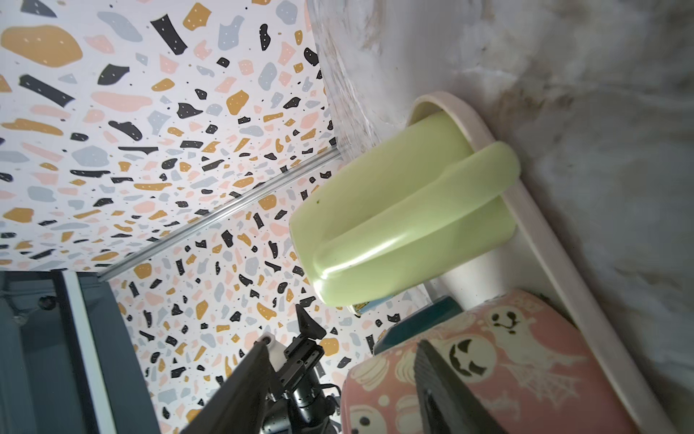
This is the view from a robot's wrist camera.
Compute the depth of the surface at [248, 264] in camera coordinates.
Approx. 855 mm
distance camera the surface at [95, 262]
Approx. 803 mm
Is the camera more than 390 mm away from the surface at [279, 357]? (yes/no)
Yes
